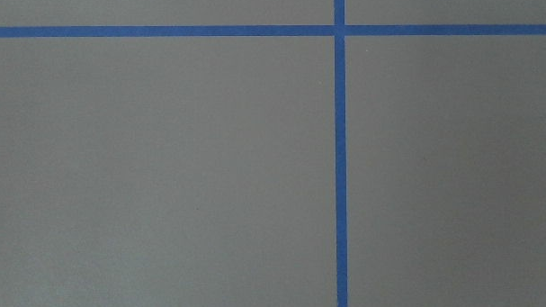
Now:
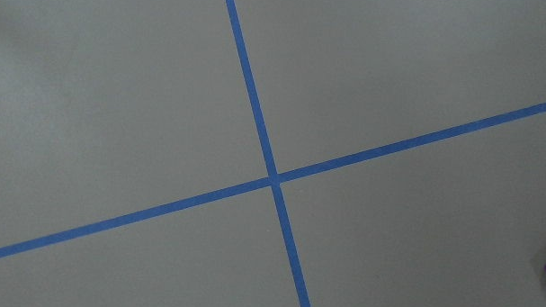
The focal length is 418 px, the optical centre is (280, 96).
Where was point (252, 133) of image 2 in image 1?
out of view
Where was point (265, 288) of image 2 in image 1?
[301, 141]
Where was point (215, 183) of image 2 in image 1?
[271, 16]
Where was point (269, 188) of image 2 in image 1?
[331, 37]
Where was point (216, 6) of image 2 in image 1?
out of view
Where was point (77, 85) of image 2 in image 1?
out of view
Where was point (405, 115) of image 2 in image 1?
out of view
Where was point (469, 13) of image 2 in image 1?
out of view
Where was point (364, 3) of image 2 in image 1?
out of view
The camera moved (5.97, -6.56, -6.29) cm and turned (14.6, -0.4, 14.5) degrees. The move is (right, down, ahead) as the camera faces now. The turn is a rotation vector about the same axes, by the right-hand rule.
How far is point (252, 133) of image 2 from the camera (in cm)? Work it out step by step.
Same point in image 1: out of view, so can't triangulate
Depth by eye: about 47.3 cm
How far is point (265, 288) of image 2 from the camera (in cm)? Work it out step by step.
Same point in image 1: (301, 141)
Lens distortion: small
Corrected for the turn = (301, 141) rotated by (-14.6, 0.4, -14.5) degrees = (331, 245)
Parallax in x = 331 - 265 = 66 px
Pixels from centre = 331 - 280 = 51 px
Depth = (focal length * move right - pixels from centre * move ahead) / parallax = (418 * 5.97 - 51 * (-6.29)) / 66 = (2495.46 - (-320.79)) / 66 = 2816.25 / 66 = 42.7 cm
